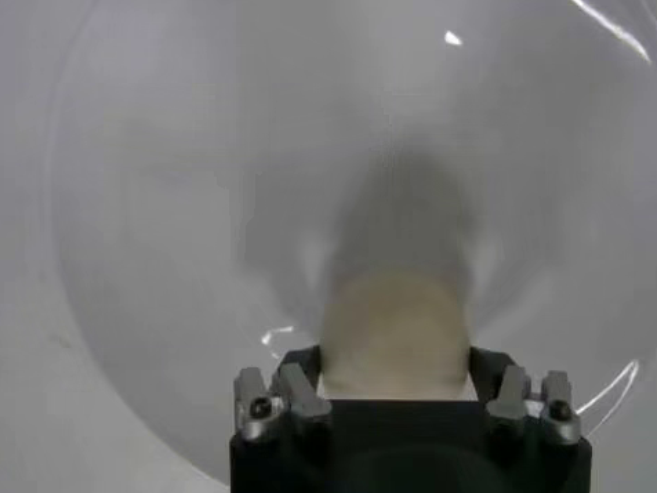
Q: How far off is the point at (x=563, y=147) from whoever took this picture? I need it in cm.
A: 22.9
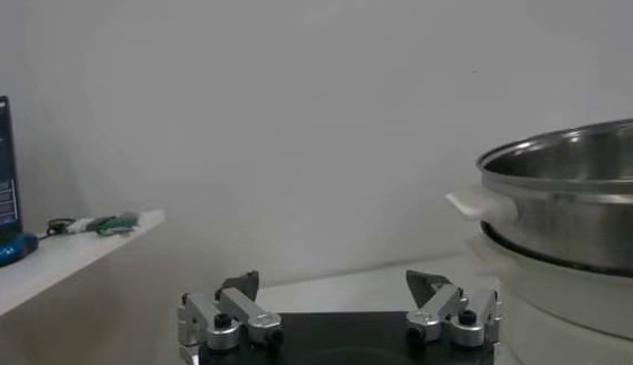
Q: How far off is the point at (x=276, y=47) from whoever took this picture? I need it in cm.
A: 65.0
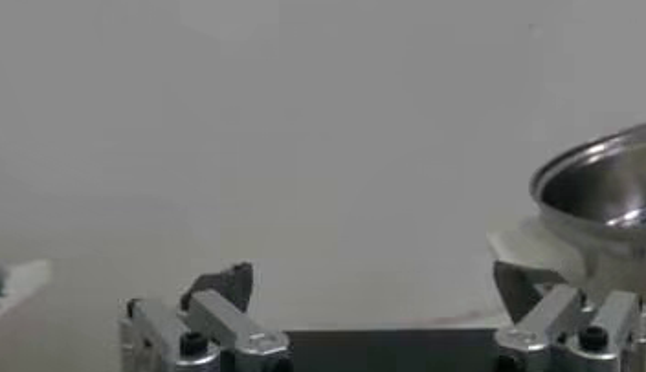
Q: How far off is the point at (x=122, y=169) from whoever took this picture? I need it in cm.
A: 71.9
